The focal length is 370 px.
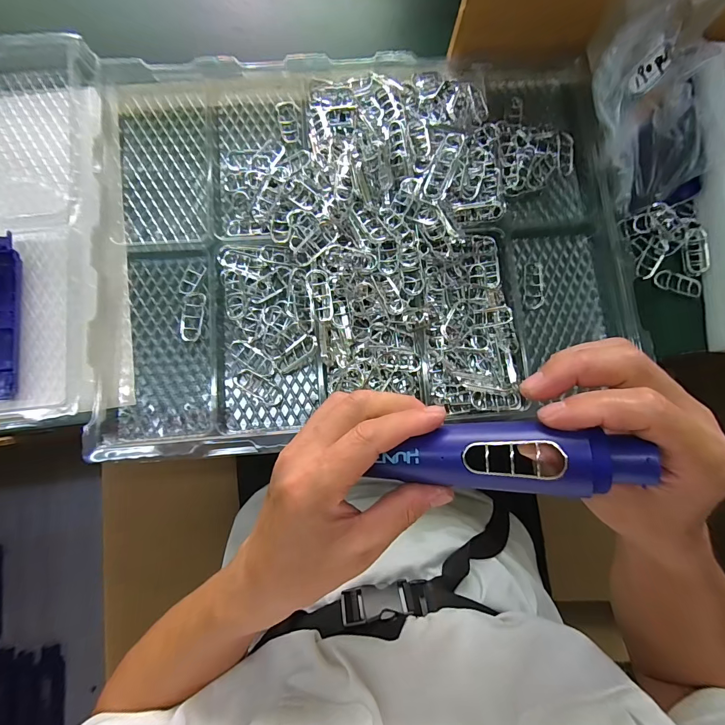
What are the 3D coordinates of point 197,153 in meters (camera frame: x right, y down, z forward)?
(-0.189, -0.240, 0.420)

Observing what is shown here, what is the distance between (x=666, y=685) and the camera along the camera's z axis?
308 millimetres

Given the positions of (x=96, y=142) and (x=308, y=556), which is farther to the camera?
(x=96, y=142)

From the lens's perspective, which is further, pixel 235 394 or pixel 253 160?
pixel 253 160

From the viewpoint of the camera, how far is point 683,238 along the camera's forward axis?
1.350ft

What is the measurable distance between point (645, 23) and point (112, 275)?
0.61 meters

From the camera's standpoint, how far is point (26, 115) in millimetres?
420

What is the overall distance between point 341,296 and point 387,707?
325mm

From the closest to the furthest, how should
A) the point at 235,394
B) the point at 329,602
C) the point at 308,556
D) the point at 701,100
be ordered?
the point at 308,556 → the point at 329,602 → the point at 235,394 → the point at 701,100

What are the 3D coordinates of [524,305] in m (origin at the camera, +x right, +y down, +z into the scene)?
(0.177, -0.063, 0.402)

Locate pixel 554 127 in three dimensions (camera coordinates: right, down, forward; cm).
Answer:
(22.6, -27.7, 43.2)

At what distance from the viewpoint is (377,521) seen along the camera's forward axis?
0.684 feet

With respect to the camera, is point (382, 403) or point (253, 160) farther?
point (253, 160)

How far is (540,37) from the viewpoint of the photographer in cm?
42.7

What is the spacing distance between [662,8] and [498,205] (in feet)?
0.82

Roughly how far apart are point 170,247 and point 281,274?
12.8 centimetres

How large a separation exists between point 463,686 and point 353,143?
48.0 cm

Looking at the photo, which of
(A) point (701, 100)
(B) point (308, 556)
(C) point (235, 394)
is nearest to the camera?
(B) point (308, 556)

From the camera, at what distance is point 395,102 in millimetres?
403

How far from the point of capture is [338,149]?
1.263 feet

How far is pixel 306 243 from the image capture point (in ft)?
1.22

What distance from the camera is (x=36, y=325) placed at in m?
0.38

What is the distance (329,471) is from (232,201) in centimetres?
34.5
